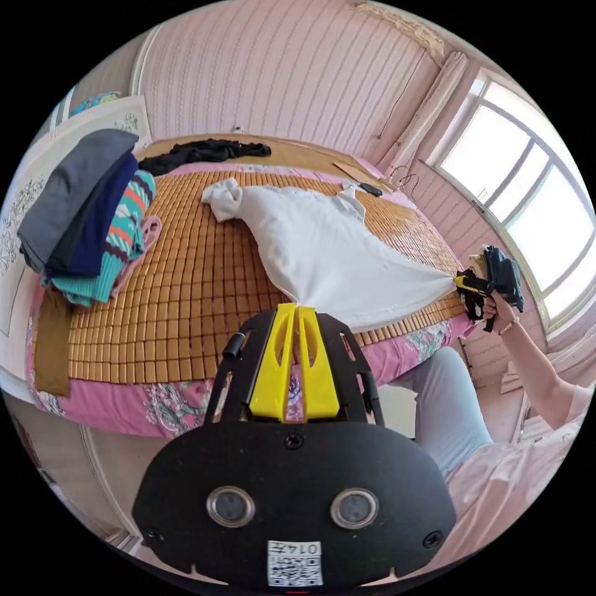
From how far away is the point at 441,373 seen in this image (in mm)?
422

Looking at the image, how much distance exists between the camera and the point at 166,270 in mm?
336

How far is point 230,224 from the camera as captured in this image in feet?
1.505

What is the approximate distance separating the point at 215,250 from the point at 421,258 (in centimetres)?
84.9

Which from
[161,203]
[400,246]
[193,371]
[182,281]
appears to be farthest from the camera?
[400,246]

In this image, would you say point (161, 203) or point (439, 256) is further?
point (439, 256)

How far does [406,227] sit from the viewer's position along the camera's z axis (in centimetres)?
82.1

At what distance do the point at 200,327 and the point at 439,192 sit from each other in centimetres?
232.5

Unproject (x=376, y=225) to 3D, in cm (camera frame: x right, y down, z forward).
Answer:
(34.2, -35.4, 70.3)

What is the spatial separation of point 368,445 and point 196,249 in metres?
0.497

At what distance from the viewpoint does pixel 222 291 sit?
1.153 ft

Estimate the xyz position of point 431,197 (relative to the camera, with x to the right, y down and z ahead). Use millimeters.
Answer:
(1449, -1175, 1390)

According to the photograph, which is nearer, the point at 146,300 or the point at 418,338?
the point at 146,300

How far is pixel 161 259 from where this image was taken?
0.347 metres

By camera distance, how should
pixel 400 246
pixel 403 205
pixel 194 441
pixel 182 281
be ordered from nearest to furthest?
1. pixel 194 441
2. pixel 182 281
3. pixel 400 246
4. pixel 403 205

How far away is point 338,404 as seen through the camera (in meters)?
0.063

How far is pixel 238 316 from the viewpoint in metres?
0.338

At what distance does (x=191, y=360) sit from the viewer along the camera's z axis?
275 mm

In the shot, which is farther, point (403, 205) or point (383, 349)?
point (403, 205)

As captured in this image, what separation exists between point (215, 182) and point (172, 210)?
0.818 ft

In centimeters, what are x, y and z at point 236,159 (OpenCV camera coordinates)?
(-36.3, -80.5, 73.9)

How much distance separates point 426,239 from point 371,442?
1.173 meters

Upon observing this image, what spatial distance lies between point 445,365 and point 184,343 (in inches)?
28.24
